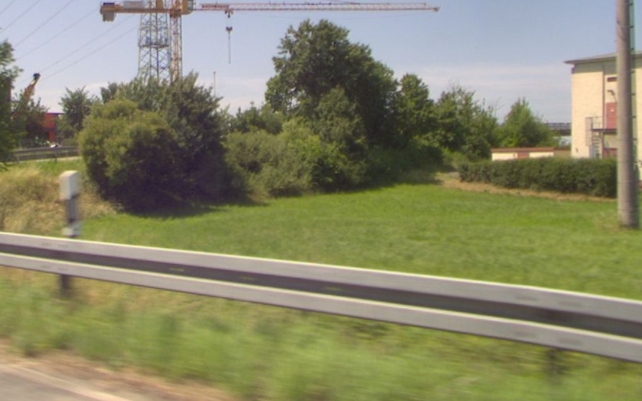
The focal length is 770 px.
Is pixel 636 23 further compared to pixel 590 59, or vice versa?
pixel 590 59

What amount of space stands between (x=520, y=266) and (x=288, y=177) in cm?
3788

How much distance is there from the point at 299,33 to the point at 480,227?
3895 cm

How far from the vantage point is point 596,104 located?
222ft

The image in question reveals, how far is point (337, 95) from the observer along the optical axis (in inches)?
2755

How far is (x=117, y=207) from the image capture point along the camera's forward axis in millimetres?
41154

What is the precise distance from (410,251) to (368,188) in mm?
42728

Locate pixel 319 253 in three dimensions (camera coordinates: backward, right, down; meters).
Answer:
(-24.32, -0.14, 1.55)

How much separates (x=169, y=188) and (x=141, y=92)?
596cm

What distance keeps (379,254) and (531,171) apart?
151 ft

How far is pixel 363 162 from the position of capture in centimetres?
6511

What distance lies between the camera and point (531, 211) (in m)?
51.8

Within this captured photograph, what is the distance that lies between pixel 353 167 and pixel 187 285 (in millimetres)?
60263

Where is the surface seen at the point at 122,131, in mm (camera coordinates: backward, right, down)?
(-41417, -10919, -3643)

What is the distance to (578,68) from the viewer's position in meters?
68.7

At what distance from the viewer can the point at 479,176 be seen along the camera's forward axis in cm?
7240

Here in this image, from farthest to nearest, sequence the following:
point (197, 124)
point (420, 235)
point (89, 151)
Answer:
1. point (197, 124)
2. point (89, 151)
3. point (420, 235)

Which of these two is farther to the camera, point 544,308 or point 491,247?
point 491,247

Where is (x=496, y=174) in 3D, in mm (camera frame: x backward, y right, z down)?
(-70673, 14527, -2317)

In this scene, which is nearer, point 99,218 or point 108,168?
point 99,218

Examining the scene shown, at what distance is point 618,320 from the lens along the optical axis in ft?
52.2

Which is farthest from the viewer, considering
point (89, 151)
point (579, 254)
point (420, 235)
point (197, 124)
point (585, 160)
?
point (585, 160)

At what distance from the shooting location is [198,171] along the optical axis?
50.7 meters
